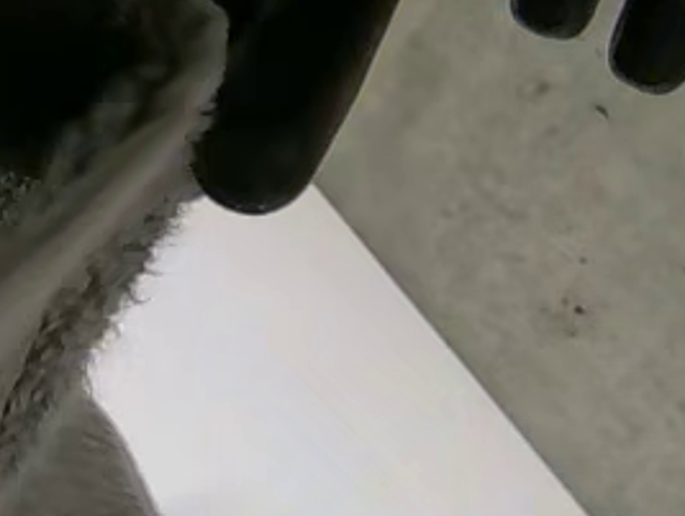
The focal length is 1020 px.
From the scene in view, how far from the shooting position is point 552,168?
24.63 inches

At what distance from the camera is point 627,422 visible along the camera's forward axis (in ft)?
1.977

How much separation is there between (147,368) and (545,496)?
10.43 inches

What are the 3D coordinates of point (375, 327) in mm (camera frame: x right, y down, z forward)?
(19, 42, 612)

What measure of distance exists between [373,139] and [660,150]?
7.33 inches

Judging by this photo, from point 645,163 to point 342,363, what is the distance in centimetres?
21.0

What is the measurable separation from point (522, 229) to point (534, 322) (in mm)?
57

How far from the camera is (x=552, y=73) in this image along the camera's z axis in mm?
626

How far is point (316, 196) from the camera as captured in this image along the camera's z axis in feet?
2.277

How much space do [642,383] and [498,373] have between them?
0.286ft

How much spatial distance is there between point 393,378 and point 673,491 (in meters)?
0.172

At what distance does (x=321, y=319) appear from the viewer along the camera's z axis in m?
0.578

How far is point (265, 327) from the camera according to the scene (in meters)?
0.535

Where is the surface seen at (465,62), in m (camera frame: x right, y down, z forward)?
(0.077, -0.123, 0.654)

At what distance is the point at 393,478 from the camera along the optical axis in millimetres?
516

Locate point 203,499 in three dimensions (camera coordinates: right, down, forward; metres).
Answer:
(-0.059, 0.103, 0.425)

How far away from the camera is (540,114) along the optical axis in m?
0.629

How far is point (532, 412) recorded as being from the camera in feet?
2.069
